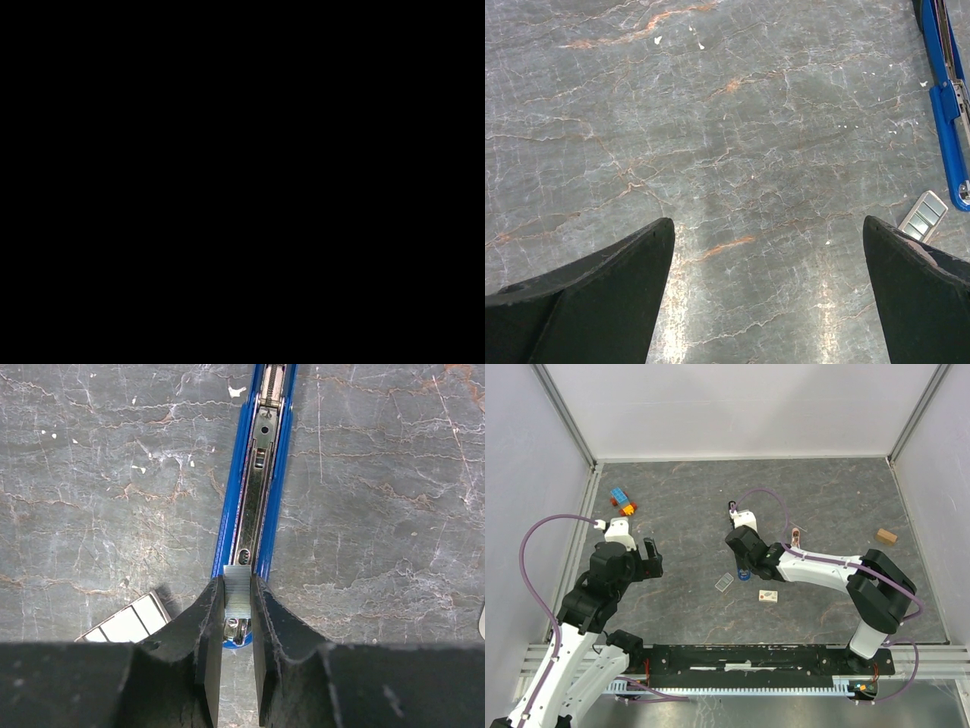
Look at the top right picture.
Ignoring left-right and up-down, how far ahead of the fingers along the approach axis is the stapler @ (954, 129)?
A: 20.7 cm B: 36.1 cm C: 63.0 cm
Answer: A
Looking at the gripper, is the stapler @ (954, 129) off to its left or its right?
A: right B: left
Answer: A
